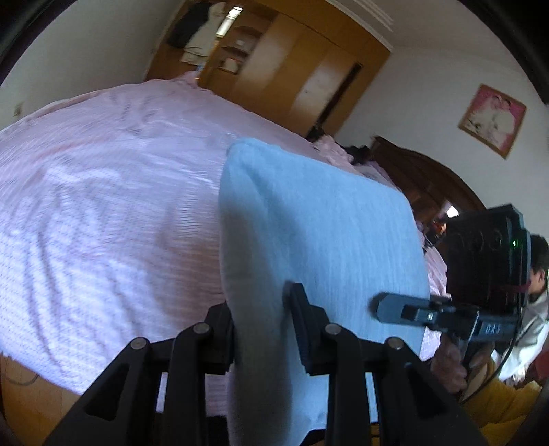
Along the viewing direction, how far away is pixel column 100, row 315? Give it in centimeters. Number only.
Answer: 14.3
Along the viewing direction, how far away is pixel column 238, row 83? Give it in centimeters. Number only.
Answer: 227.9
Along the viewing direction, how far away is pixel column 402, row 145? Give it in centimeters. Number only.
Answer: 180.6
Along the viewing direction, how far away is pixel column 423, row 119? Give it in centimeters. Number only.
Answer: 155.0
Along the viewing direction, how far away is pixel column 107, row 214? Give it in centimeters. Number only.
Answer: 20.0
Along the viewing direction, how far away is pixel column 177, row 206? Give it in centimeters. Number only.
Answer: 28.3
